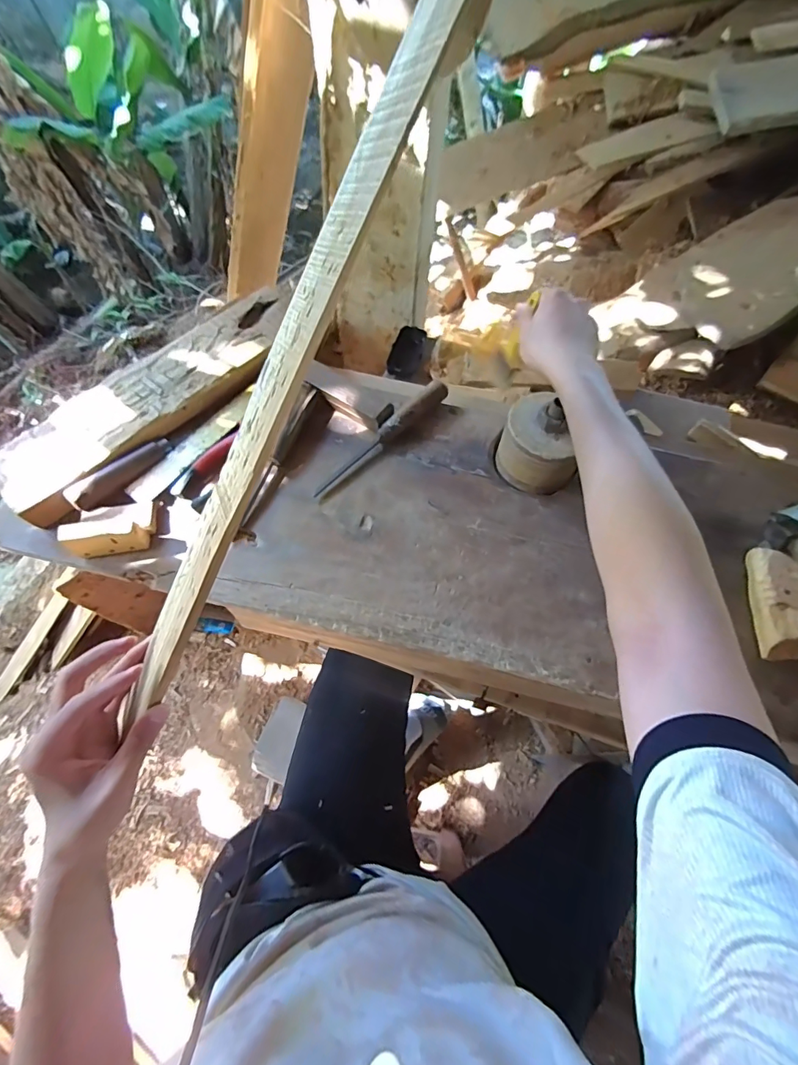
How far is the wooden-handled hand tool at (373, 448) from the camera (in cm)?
58.8
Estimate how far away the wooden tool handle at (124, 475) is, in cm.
55.0
